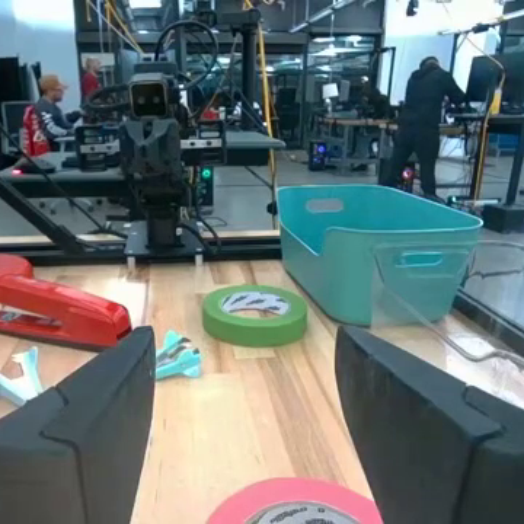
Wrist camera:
Suppose the green tape roll located at (278,329) and the red-pink tape roll located at (283,501) traded spots. Would the green tape roll located at (278,329) then be nearer the camera than the red-pink tape roll located at (283,501)? Answer: yes
As the wrist camera sees it, which direction, right or left, brings the gripper toward contact with the green tape roll located at (278,329)? Answer: right
